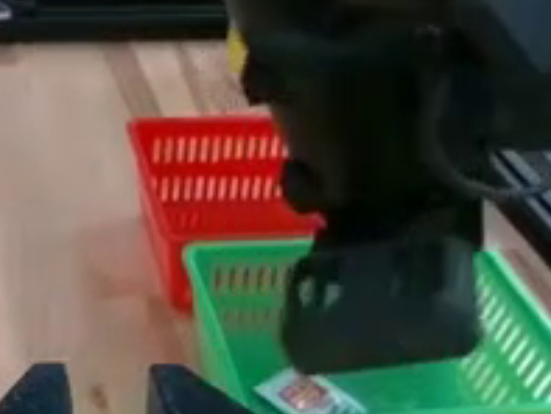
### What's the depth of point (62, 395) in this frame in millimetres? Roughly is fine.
93 millimeters

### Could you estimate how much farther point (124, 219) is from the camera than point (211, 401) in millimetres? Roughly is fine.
443 millimeters

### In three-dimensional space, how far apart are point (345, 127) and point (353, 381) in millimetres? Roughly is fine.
192 millimeters

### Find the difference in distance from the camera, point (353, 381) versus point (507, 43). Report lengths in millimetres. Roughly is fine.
234 millimeters

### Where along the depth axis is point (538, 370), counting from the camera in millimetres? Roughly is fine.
432 millimeters

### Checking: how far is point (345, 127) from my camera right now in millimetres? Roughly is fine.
301 millimeters

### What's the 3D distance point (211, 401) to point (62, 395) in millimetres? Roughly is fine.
15 millimeters

